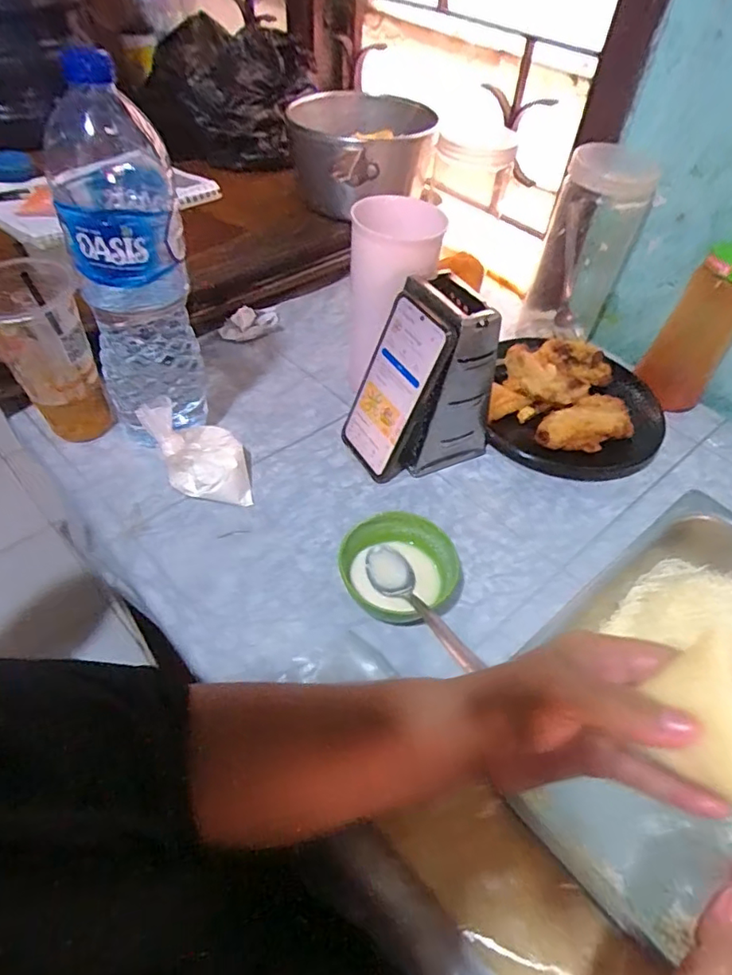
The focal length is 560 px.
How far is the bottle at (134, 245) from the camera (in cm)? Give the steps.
Opposite edges: (83, 46), (179, 430)
Actual size ~ 33.4 cm
Apparent size = sqrt((179 - 83)**2 + (430 - 46)**2) = 396 px
Depth = focal length * actual size / apparent size = 560 * 33.4 / 396 = 47.2 cm
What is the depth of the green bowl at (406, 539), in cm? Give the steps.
Opposite edges: (338, 568), (462, 568)
Actual size ~ 10.2 cm
Apparent size = 462 - 338 = 124 px
Depth = focal length * actual size / apparent size = 560 * 10.2 / 124 = 46.1 cm
